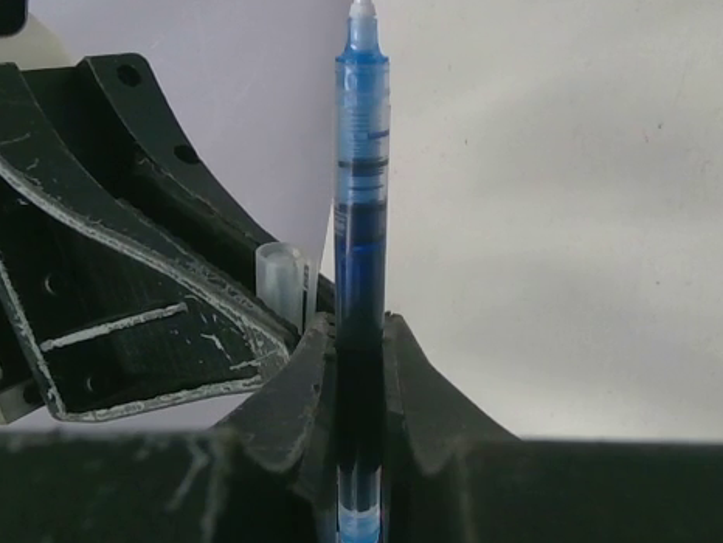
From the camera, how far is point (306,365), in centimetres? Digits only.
10.8
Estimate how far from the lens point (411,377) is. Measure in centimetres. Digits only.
10.3
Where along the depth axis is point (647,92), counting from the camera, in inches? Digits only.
13.2
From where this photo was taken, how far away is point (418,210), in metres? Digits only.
0.557
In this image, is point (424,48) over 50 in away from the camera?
Nope
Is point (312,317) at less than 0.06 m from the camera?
Nope
